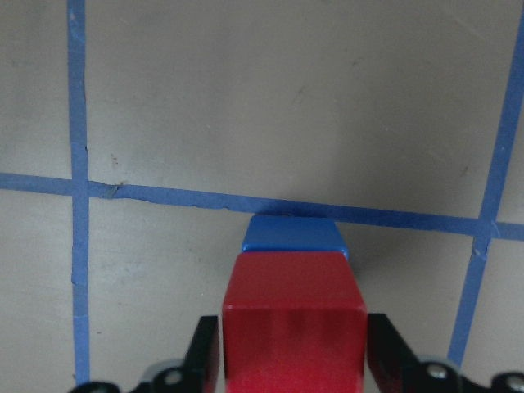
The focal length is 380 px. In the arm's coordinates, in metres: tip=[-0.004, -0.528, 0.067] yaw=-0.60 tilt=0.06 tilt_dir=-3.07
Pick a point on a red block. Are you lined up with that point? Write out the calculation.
Red block: pixel (295, 315)
Spot straight below the gripper: (291, 333)
Offset right in the picture ≈ 0.001 m
Offset up in the picture ≈ 0.021 m
Picture right, in the arm's axes = (cos(yaw), sin(yaw)) = (cos(-0.60), sin(-0.60)) = (0.825, -0.565)
Picture up, in the arm's axes = (-sin(yaw), cos(yaw)) = (0.565, 0.825)
Move = offset right × picture right + offset up × picture up = 0.001 × (0.825, -0.565) + 0.021 × (0.565, 0.825) = (0.013, 0.017) m
Goal = tip + move = (-0.004, -0.528) + (0.013, 0.017) = (0.009, -0.511) m
Distance to move = √(0.013² + 0.017²) = 0.021 m
Lined up (within 0.02 m)? 0.021 ≥ 0.02, so no
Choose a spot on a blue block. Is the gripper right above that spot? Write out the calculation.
Blue block: pixel (270, 232)
Spot straight below the gripper: (291, 333)
Offset right in the picture ≈ -0.009 m
Offset up in the picture ≈ 0.034 m
Picture right, in the arm's axes = (cos(yaw), sin(yaw)) = (cos(-0.60), sin(-0.60)) = (0.825, -0.565)
Picture up, in the arm's axes = (-sin(yaw), cos(yaw)) = (0.565, 0.825)
Move = offset right × picture right + offset up × picture up = -0.009 × (0.825, -0.565) + 0.034 × (0.565, 0.825) = (0.012, 0.033) m
Goal = tip + move = (-0.004, -0.528) + (0.012, 0.033) = (0.008, -0.495) m
Distance to move = √(0.012² + 0.033²) = 0.035 m
Lined up (within 0.02 m)? 0.035 ≥ 0.02, so no
